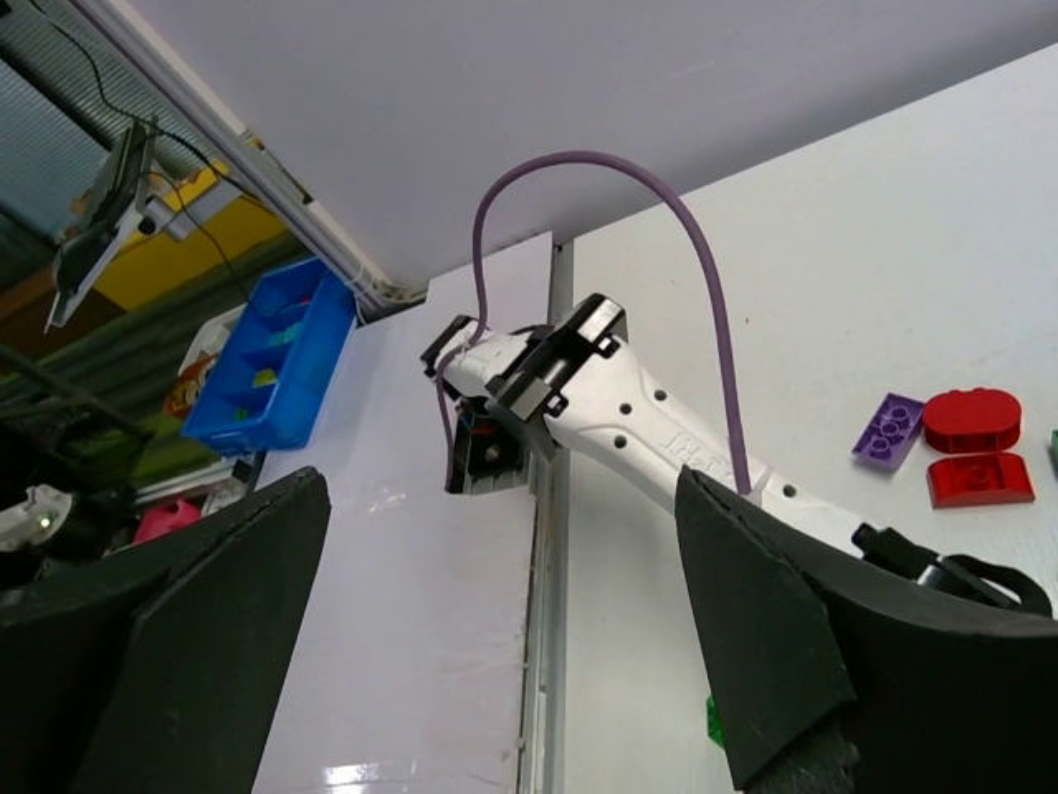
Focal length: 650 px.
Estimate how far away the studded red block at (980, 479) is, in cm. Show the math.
True size ~ 3.7 cm
Opposite edges: (979, 456), (982, 504)
Size in pixels = sqrt((982 - 979)**2 + (504 - 456)**2) = 48 px
Distance = focal length * true size / size in pixels = 650 * 3.7 / 48 = 50.1 cm
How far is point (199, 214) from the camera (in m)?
0.948
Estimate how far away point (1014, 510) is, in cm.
46.7
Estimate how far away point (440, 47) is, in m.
0.764
